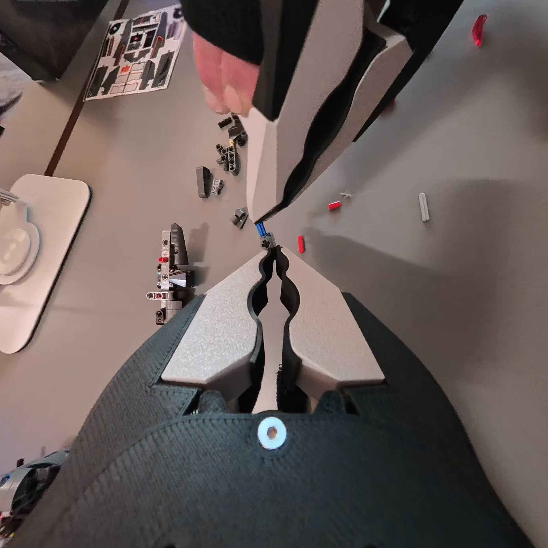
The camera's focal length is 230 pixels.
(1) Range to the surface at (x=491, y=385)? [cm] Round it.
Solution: Approx. 15 centimetres.
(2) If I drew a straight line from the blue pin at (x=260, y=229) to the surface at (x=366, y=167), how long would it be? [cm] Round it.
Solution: Approx. 13 centimetres.
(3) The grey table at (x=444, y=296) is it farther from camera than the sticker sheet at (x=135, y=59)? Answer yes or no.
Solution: No.
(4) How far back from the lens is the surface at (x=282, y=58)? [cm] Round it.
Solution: Approx. 7 centimetres.
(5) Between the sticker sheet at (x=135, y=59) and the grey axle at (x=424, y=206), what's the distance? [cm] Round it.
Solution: Approx. 44 centimetres.
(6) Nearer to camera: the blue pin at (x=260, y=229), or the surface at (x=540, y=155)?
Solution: The blue pin at (x=260, y=229).
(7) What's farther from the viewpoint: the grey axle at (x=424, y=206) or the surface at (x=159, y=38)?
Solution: The surface at (x=159, y=38).
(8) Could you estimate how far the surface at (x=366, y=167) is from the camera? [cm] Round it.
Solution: Approx. 21 centimetres.
